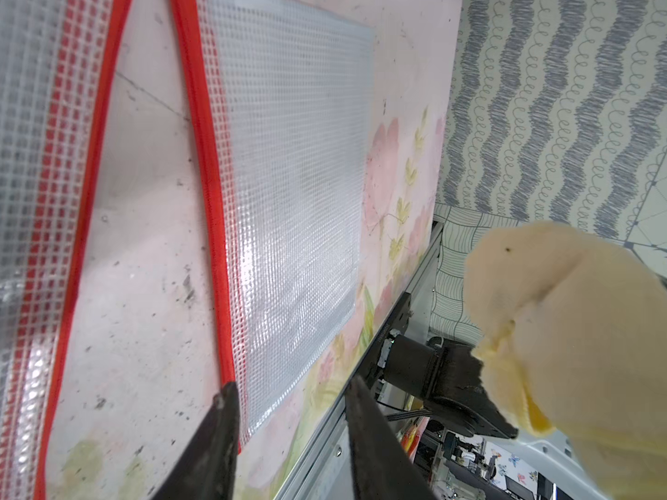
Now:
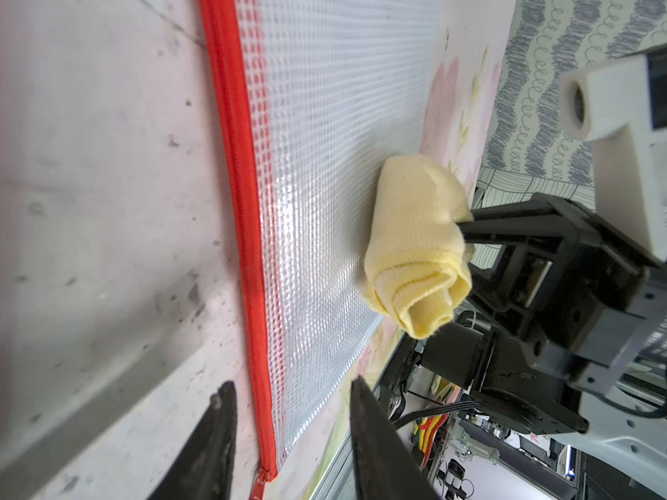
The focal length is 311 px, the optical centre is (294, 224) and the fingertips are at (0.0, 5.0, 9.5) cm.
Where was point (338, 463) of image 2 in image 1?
[308, 460]
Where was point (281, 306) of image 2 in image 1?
[242, 300]
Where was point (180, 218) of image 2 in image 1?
[181, 229]
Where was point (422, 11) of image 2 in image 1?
[356, 88]
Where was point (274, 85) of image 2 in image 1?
[236, 147]
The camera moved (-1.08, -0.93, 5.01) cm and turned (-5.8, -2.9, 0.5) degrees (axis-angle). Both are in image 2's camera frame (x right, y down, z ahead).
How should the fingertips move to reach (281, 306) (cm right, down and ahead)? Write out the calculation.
In image 1: (242, 300)
Lens distortion: small
Corrected for the turn = (242, 300) rotated by (5.8, 2.9, -0.5) degrees = (259, 267)
Disparity in y = 267 - 306 = -39 px
Pixels from centre = 267 - 224 = 43 px
Depth = (focal length × move down - pixels from centre × move ahead) / disparity = (311 × (-0.93) - 43 × 5.01) / (-39) = (-289.23 - 215.43) / (-39) = -504.66 / (-39) = 12.9 cm
Right of the camera ≈ -0.5 cm
Down from the camera ≈ 3.2 cm
Offset = (right, down, depth) - fingertips = (-0.5, 3.2, 12.9) - (0.0, 5.0, 9.5) = (-0.5, -1.8, 3.4) cm
If I closed now, would that point be between the fingertips? no
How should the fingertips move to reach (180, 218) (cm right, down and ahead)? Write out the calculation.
In image 1: (181, 229)
Lens distortion: small
Corrected for the turn = (181, 229) rotated by (5.8, 2.9, -0.5) degrees = (198, 199)
Disparity in y = 199 - 218 = -19 px
Pixels from centre = 199 - 224 = -25 px
Depth = (focal length × move down - pixels from centre × move ahead) / disparity = (311 × (-0.93) - (-25) × 5.01) / (-19) = (-289.23 - (-125.25)) / (-19) = -163.98 / (-19) = 8.6 cm
Right of the camera = (x - centre x) × depth / focal length = (180 - 294) × 8.6 / 311 = -3.2 cm
Down from the camera = (y - centre y) × depth / focal length = (218 - 224) × 8.6 / 311 = -0.2 cm
Offset = (right, down, depth) - fingertips = (-3.2, -0.2, 8.6) - (0.0, 5.0, 9.5) = (-3.2, -5.2, -0.9) cm
If I closed now, would that point be between the fingertips? no
